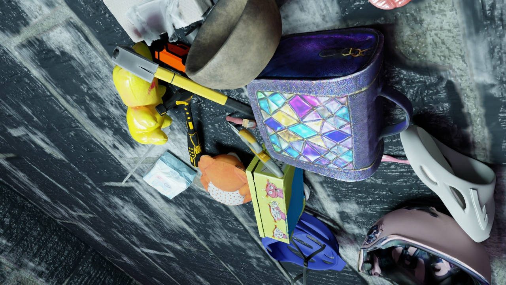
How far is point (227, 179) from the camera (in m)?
0.84
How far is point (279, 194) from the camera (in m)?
0.74
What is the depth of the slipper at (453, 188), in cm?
57.4
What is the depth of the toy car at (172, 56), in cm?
67.2
